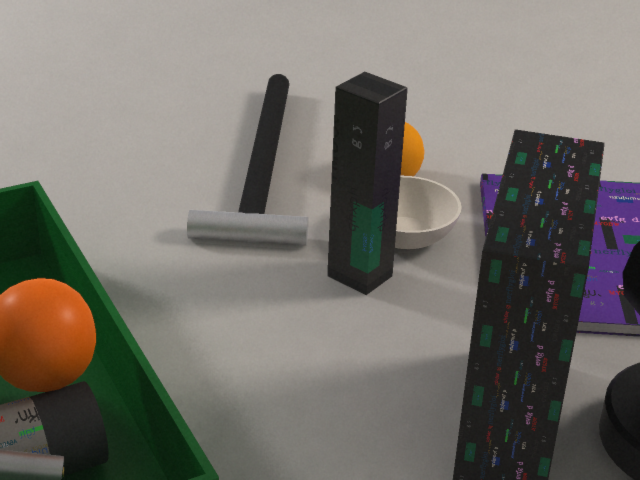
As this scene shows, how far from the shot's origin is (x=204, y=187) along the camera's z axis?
46.44 inches

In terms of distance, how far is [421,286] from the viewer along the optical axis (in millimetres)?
1050

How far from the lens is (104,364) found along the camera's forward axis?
93.7 centimetres

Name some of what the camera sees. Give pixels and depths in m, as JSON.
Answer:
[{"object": "hammer", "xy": [256, 188], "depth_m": 1.132}]

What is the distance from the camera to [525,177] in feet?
2.637

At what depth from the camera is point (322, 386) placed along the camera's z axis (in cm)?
93.3

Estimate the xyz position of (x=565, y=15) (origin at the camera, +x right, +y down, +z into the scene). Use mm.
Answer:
(328, -300, 1580)

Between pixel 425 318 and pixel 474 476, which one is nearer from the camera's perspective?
pixel 474 476

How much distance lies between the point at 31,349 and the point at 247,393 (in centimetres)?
19.5

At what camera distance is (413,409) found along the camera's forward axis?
0.913m

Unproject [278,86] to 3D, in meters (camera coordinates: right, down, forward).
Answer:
(-0.046, -0.171, 1.317)

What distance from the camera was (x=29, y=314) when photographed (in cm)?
79.4

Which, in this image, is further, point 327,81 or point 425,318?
point 327,81

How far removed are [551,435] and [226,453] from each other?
23.7cm

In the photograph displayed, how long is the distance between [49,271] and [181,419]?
0.313 meters

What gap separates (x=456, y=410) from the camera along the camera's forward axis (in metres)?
0.914

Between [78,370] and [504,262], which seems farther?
[78,370]

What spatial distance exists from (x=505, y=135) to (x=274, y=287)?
1.252 feet
